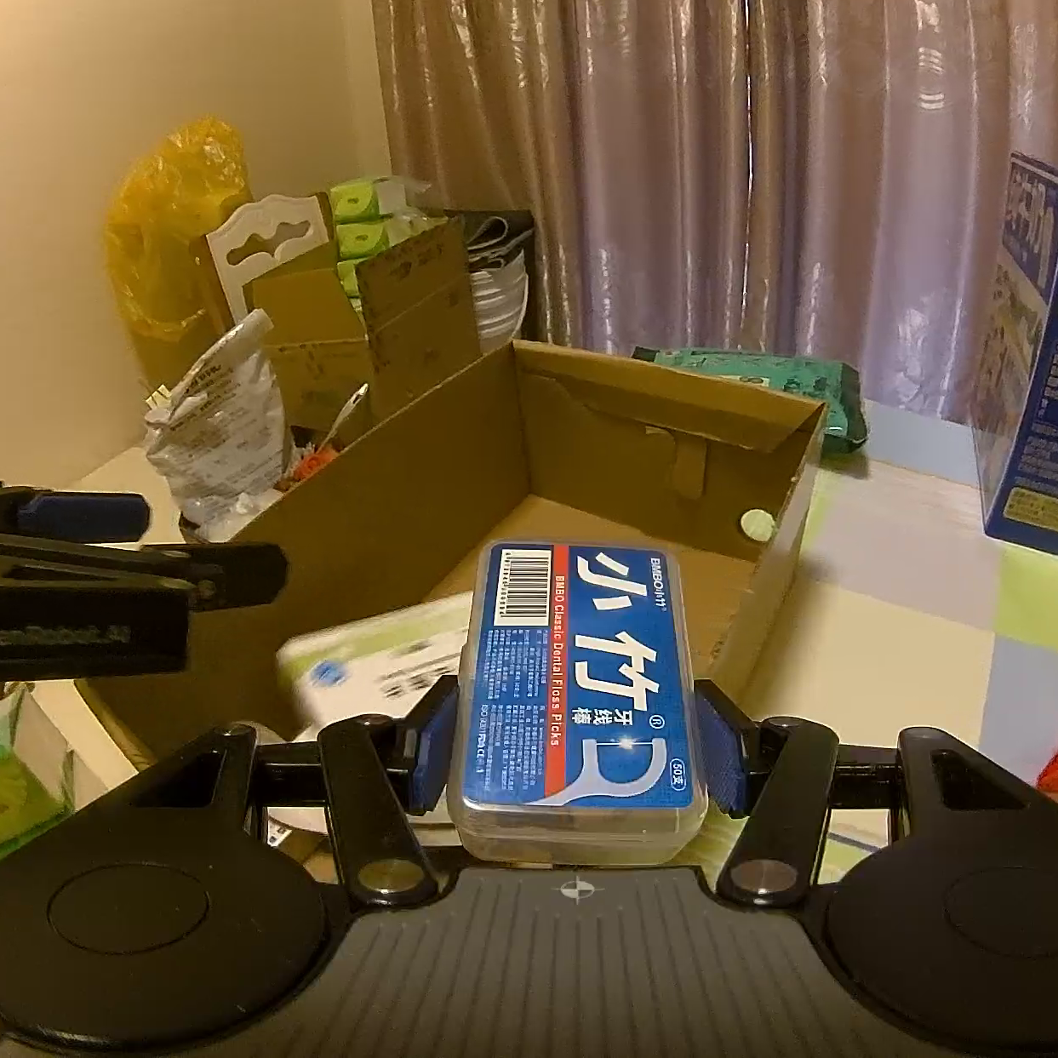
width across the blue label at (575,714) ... 42 mm.
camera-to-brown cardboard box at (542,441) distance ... 423 mm.
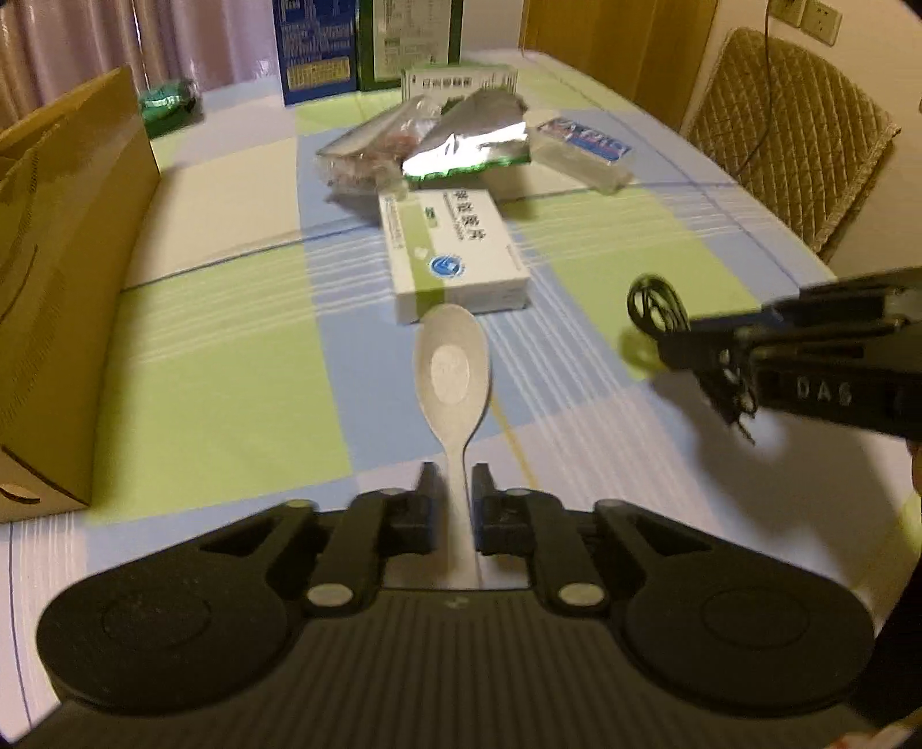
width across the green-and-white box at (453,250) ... 67 mm.
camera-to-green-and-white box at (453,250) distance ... 217 mm.
